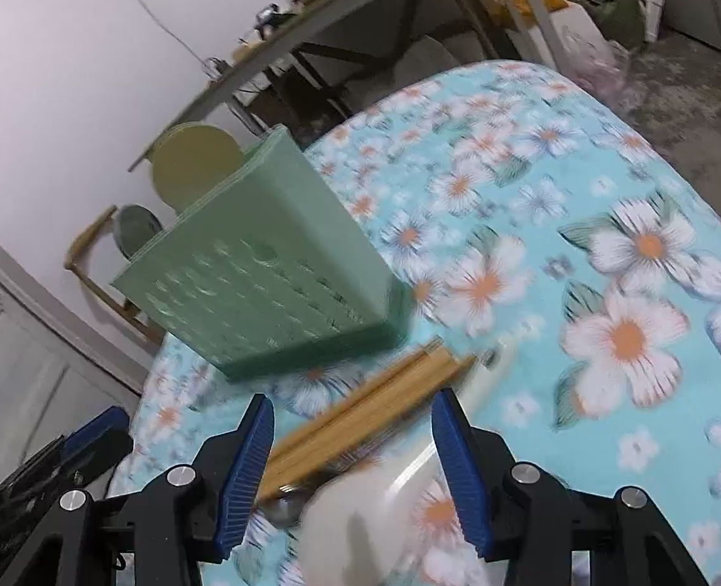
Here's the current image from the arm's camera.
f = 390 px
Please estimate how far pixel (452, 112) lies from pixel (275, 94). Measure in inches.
Close to 54.8 inches.
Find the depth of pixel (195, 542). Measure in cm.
Close to 6.0 centimetres.
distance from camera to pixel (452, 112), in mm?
414 millimetres, roughly.
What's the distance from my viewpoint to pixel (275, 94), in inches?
It's about 60.4 inches away.
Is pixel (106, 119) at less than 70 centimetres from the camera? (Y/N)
N
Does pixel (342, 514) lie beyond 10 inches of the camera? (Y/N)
N
